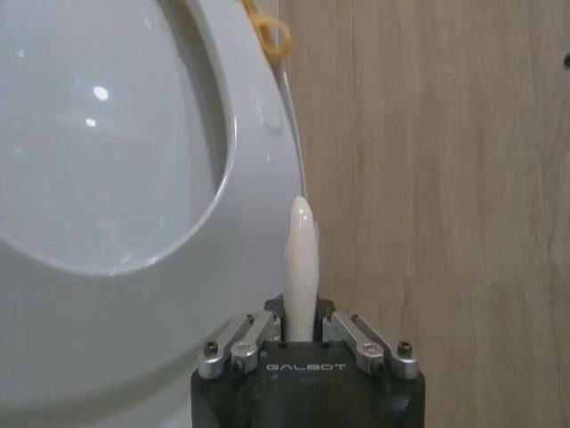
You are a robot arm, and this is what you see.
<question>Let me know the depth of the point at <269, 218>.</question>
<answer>Around 25.9 cm</answer>
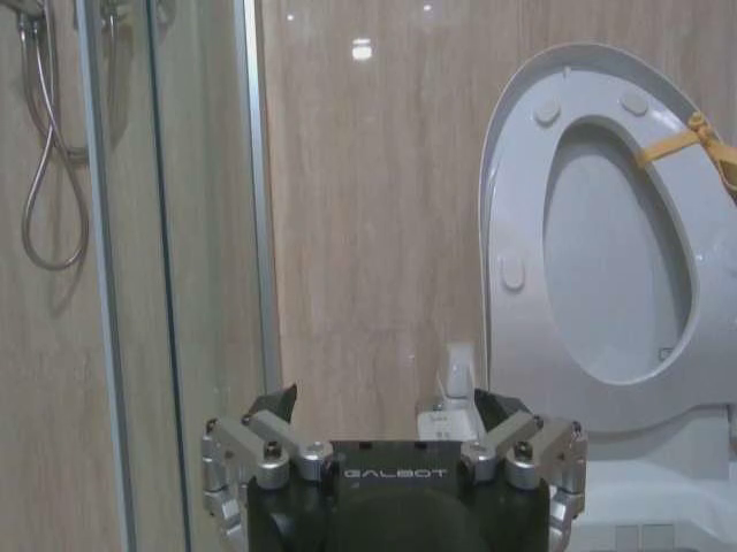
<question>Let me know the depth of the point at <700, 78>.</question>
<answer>Around 81.9 cm</answer>
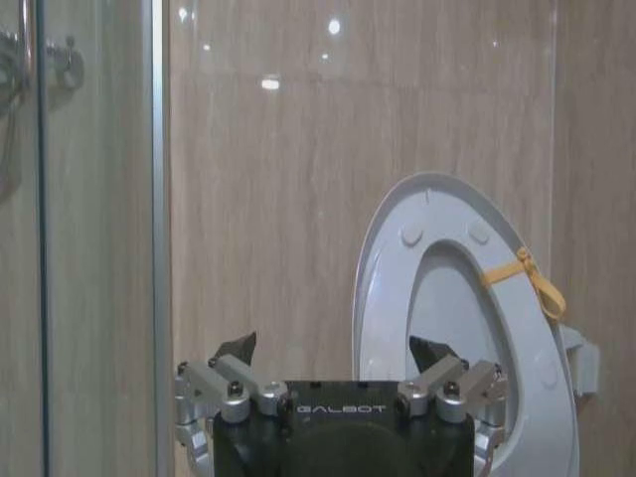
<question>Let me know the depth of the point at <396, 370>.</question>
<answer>Around 52.1 cm</answer>
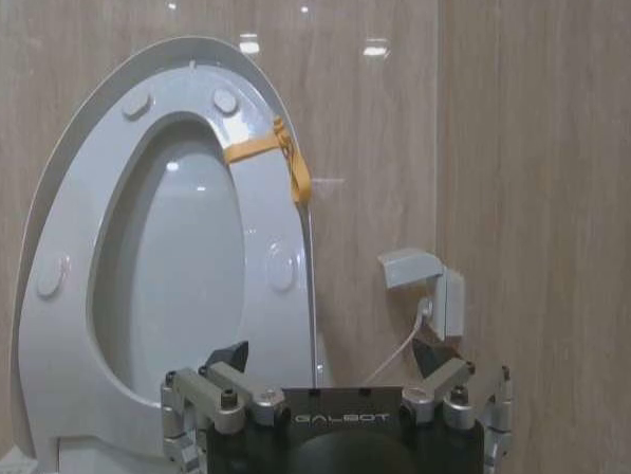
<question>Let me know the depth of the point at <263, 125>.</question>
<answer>Around 48.5 cm</answer>
